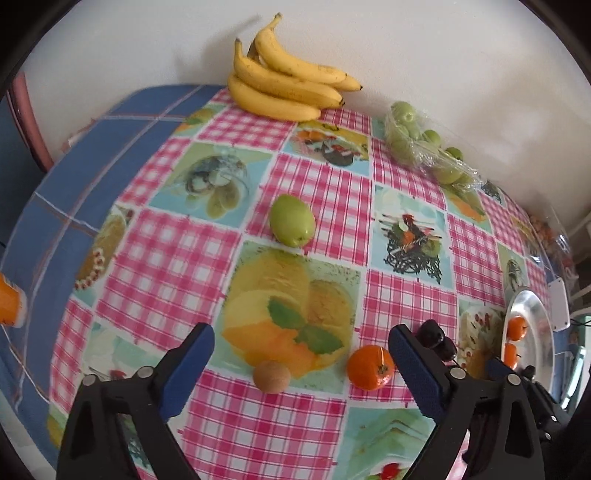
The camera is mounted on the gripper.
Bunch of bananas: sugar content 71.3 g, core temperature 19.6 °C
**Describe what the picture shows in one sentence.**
A robot's dark gripper is over a table with a checked, fruit-patterned cloth, on which there are bananas, a bag of green fruit, a single green fruit, a small brown fruit, orange fruit and a metal bowl.

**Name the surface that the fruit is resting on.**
A table with a checked, fruit-print tablecloth

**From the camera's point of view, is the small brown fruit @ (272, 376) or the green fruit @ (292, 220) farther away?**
the green fruit

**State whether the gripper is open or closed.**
Open

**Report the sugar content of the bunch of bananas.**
71.3 g

